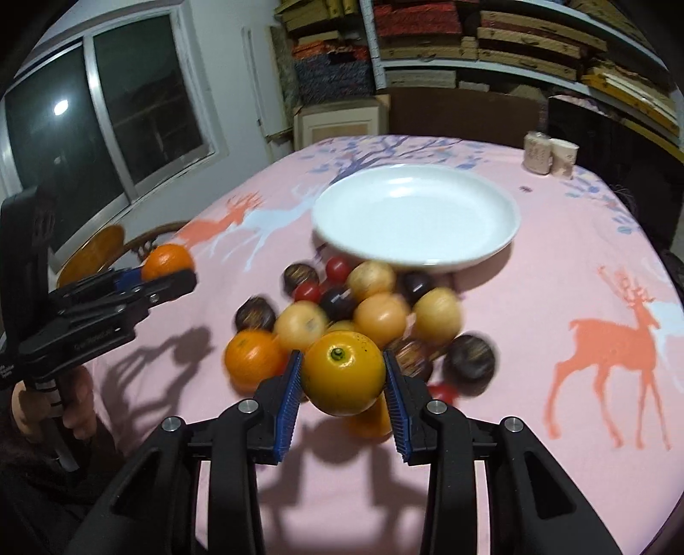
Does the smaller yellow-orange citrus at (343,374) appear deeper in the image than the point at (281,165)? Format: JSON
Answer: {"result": false}
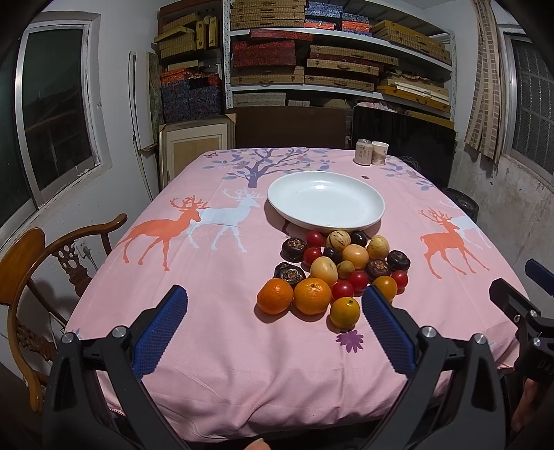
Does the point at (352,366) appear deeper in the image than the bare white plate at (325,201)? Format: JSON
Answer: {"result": false}
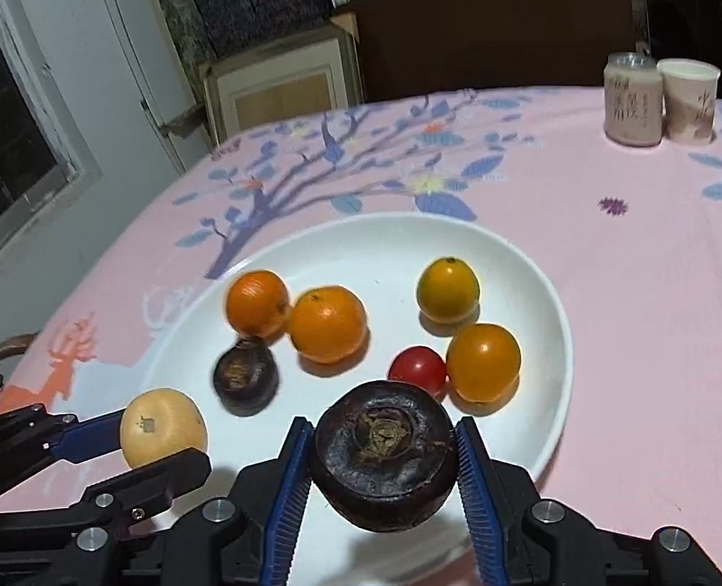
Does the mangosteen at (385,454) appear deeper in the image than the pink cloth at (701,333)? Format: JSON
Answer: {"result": false}
